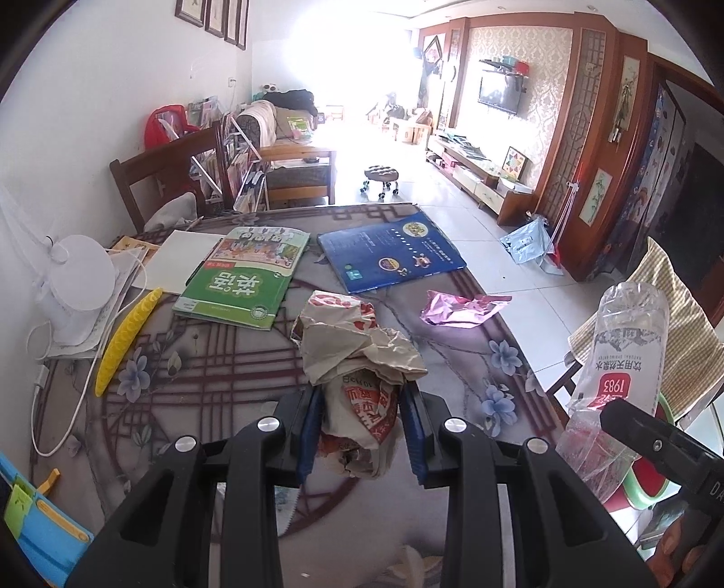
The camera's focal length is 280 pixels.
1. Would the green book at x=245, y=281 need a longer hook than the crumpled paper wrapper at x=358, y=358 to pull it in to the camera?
yes
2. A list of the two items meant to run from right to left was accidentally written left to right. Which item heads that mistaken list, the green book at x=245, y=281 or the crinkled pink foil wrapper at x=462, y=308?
the green book
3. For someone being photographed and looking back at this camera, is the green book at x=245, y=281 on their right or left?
right
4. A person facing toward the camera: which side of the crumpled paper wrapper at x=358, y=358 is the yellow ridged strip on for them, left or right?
right
